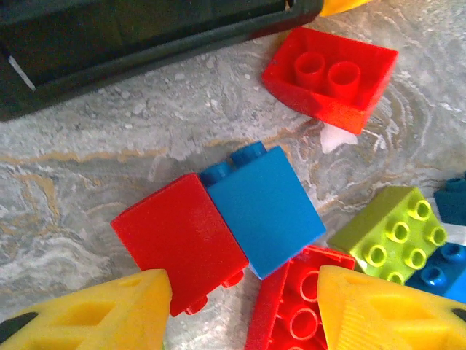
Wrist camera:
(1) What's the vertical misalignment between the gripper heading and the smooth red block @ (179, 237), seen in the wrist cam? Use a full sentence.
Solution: In the wrist view, the vertical jog that puts the tool tip in line with the smooth red block @ (179, 237) is 1 cm up.
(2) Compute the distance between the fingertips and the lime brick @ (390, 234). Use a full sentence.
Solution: The lime brick @ (390, 234) lies roughly 8 cm from the fingertips.
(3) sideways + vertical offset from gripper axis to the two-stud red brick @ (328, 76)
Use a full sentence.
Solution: In gripper coordinates, pointing the fingers straight at the two-stud red brick @ (328, 76) calls for a shift of 4 cm to the right and 6 cm up.
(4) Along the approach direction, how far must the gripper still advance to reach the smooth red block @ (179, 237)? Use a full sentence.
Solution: The along-axis distance from the fingertips to the smooth red block @ (179, 237) works out to 1 cm.
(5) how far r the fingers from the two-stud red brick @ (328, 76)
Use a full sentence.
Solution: Right now, the two-stud red brick @ (328, 76) is 9 cm from the gripper tips.
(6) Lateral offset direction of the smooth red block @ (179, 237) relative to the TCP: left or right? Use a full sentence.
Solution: Horizontally, the smooth red block @ (179, 237) is offset from the gripper to the left.
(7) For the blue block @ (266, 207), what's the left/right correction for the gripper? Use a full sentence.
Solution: The sideways correction needed to align the end effector with the blue block @ (266, 207) is 1 cm to the right.
